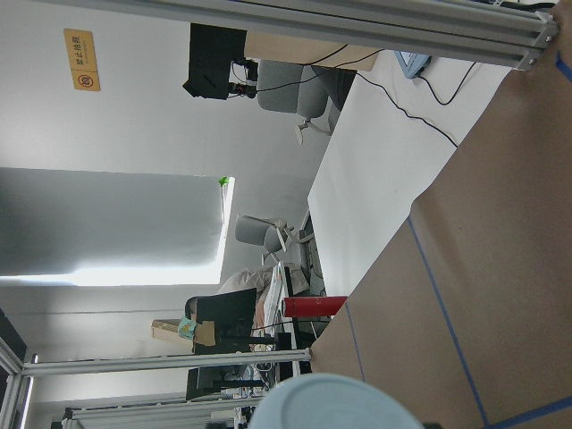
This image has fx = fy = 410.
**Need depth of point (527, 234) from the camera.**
~55.7 centimeters

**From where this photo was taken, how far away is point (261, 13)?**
~43.8 centimeters

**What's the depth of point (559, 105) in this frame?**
~51.2 centimeters

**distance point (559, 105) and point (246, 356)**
~117.6 centimeters

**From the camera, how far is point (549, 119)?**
~52.7 centimeters

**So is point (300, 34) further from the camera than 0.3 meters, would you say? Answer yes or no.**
yes

